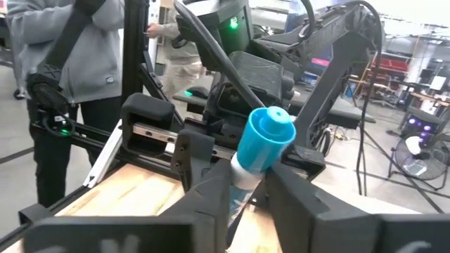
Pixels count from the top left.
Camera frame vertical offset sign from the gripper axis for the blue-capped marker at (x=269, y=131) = up
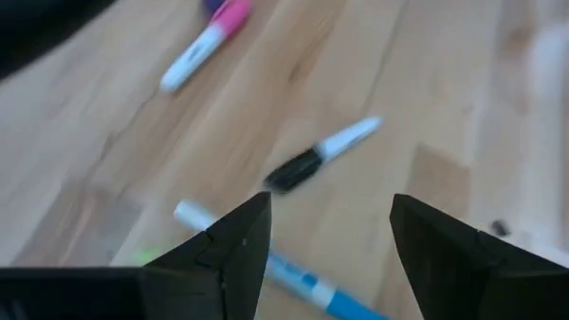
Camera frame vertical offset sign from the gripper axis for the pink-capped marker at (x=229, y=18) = up
